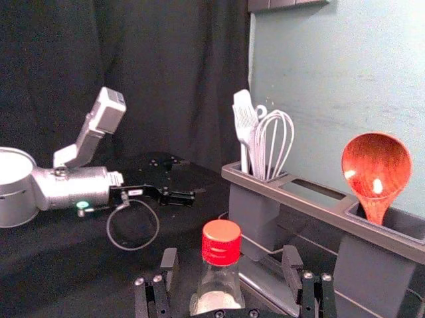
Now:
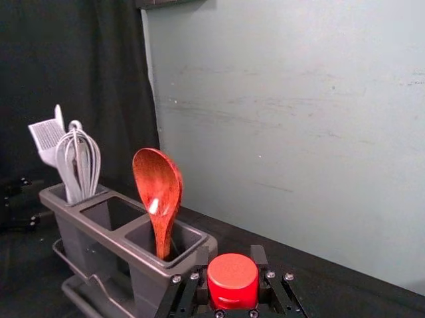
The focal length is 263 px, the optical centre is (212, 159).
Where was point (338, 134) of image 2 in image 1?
out of view
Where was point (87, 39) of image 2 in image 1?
[201, 39]
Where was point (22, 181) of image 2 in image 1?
[173, 159]
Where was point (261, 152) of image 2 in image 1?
hidden
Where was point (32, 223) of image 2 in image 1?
[192, 197]
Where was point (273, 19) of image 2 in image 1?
[404, 23]
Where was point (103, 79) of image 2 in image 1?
[206, 78]
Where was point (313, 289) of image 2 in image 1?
out of view
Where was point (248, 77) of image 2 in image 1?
[362, 82]
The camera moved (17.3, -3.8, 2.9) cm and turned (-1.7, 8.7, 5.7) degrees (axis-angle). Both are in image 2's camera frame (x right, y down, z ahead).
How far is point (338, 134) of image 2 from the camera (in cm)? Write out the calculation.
Same point in image 1: out of view, so can't triangulate
Estimated depth ≈ 63.5 cm
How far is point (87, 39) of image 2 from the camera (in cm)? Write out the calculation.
Same point in image 1: (201, 39)
Lens distortion: small
Corrected for the turn = (201, 39) rotated by (1.7, -8.7, -5.7) degrees = (147, 30)
Parallax in x = 147 - 87 = 60 px
Pixels from centre = 147 - 212 = -65 px
Depth = (focal length * move right - pixels from centre * move ahead) / parallax = (263 * 17.3 - (-65) * 2.9) / 60 = (4549.9 - (-188.5)) / 60 = 4738.4 / 60 = 79.0 cm
